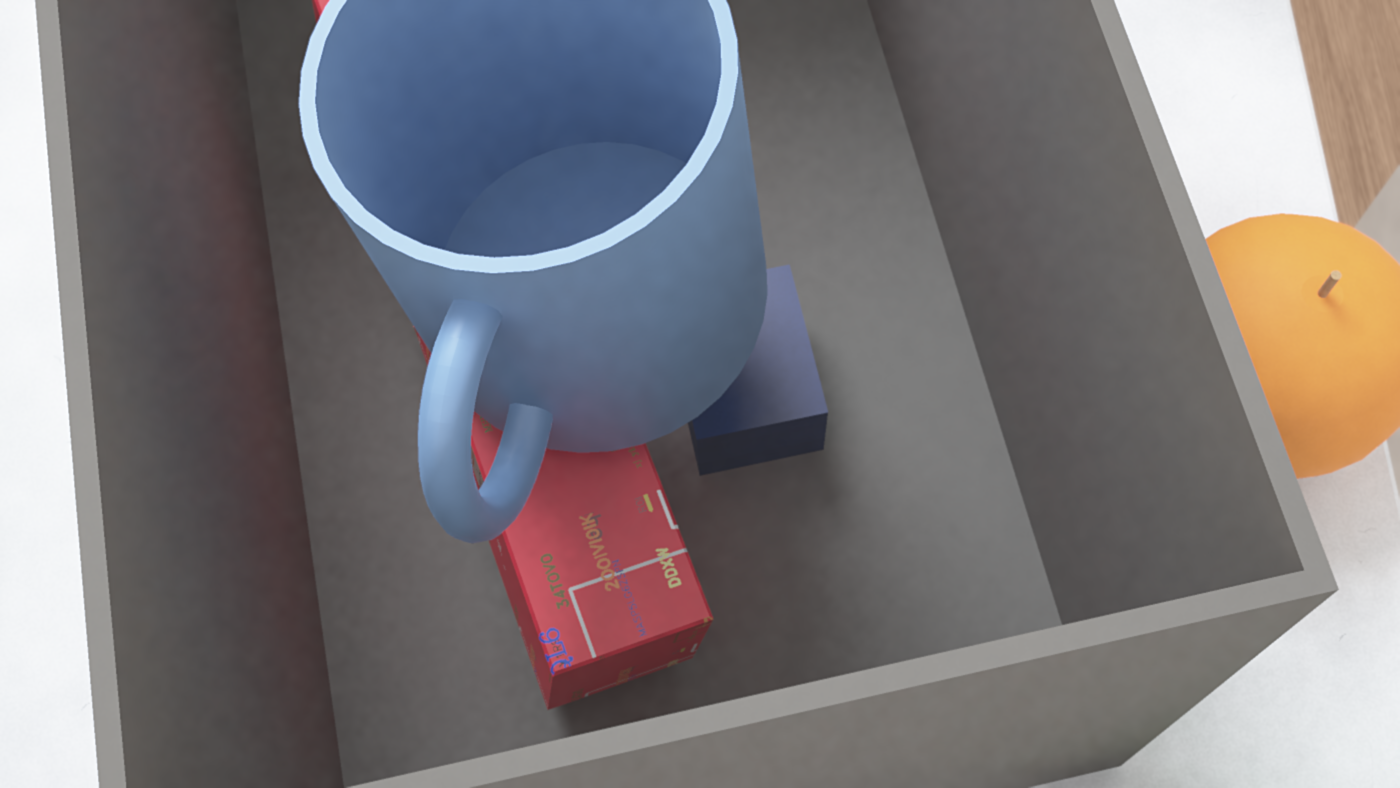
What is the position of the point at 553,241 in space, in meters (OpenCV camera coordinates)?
(-0.035, -0.037, 0.400)

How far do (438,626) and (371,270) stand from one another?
10.9 cm

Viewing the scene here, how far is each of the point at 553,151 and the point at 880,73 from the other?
0.135 meters

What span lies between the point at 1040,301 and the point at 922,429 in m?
0.077

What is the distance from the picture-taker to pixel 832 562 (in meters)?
0.444

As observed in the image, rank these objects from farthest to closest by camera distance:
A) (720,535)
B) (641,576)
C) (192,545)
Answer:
(720,535)
(641,576)
(192,545)

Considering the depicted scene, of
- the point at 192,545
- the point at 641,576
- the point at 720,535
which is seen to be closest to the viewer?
the point at 192,545

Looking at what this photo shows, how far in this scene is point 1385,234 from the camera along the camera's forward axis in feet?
3.112

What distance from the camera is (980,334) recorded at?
1.499 ft

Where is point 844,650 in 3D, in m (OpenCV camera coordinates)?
(0.038, 0.067, 0.435)

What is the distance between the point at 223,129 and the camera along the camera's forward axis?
0.453 m

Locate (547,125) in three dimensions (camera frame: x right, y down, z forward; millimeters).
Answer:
(-37, -65, 398)

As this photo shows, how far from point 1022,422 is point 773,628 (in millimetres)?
85

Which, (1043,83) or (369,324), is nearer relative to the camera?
(1043,83)

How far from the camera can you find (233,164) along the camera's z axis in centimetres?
45.7

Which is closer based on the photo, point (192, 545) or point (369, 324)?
point (192, 545)

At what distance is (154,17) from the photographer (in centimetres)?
39.8

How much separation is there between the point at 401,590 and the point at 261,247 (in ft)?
0.355

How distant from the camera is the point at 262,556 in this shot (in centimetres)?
38.9

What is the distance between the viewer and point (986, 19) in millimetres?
384

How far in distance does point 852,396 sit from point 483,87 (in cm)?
14.5

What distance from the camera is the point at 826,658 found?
434 mm
